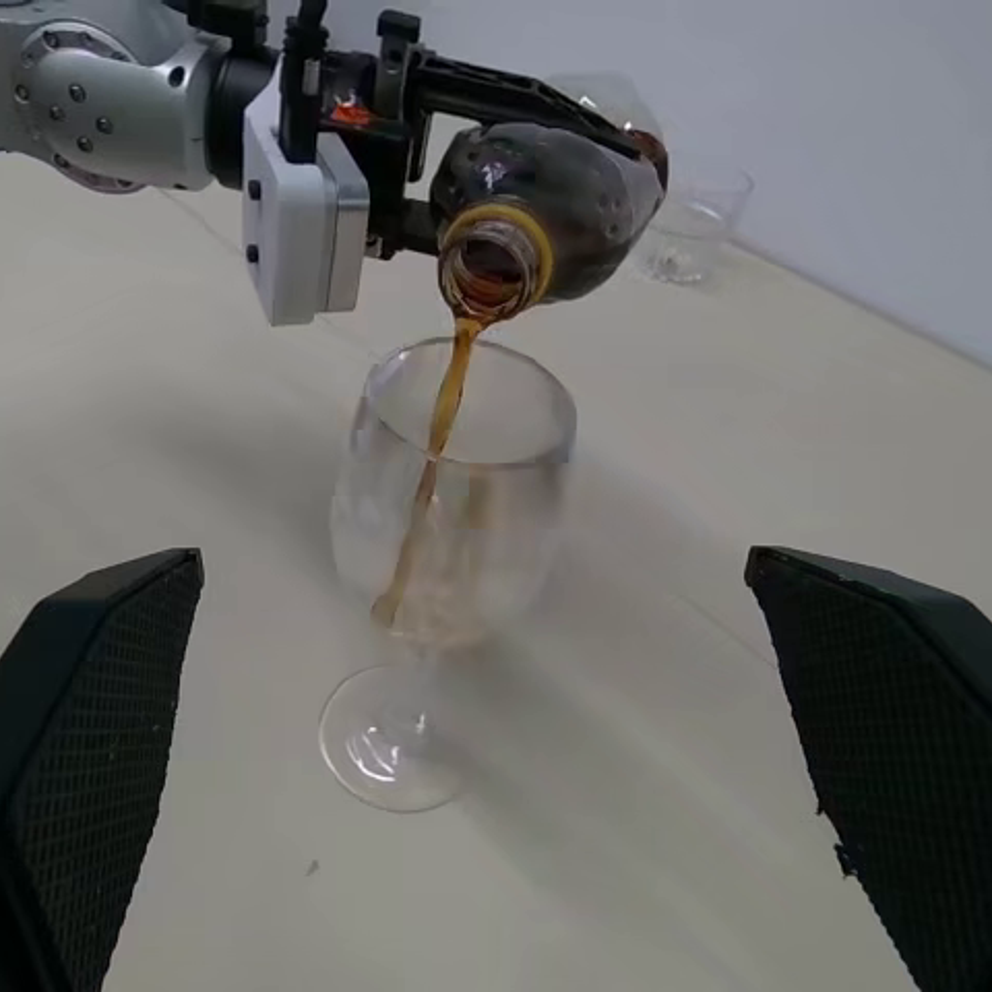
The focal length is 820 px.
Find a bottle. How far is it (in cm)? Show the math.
Position in the image: (538, 207)
Endpoints: (538, 126), (558, 300)
Size in the image = √((558 - 538)² + (300 - 126)²) = 175 px
Actual size ≈ 4.7 cm
Depth = focal length × actual size / size in the image = 820 × 4.7 / 175 = 22.0 cm
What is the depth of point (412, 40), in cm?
24.3
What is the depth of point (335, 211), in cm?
21.7
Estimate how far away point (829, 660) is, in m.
0.084
